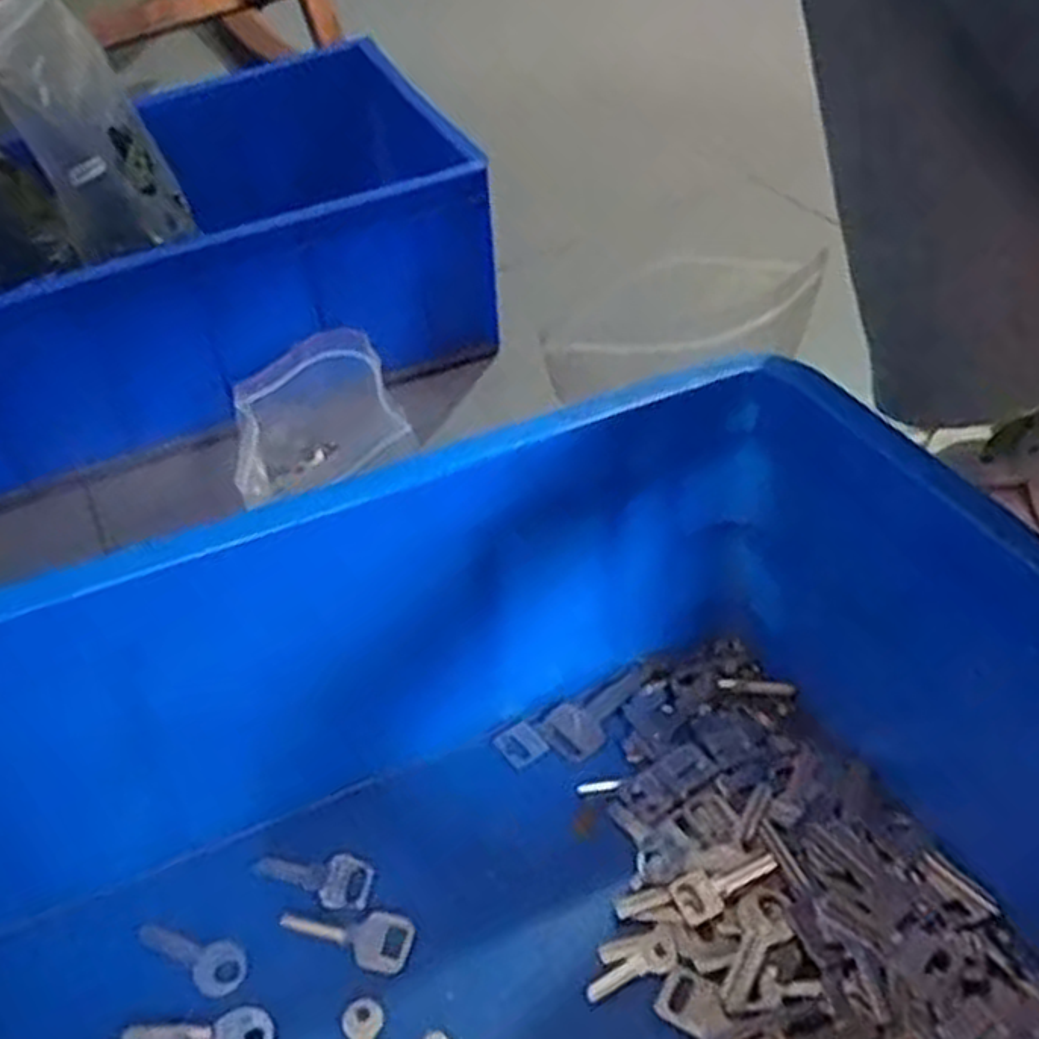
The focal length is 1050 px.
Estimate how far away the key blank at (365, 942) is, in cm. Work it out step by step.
Edges: (280, 919), (411, 949)
True size ≈ 5.3 cm
Size in the image = sqrt((411 - 280)^2 + (949 - 919)^2) = 134 px
Distance = focal length * true size / size in the image = 1050 * 5.3 / 134 = 41.5 cm
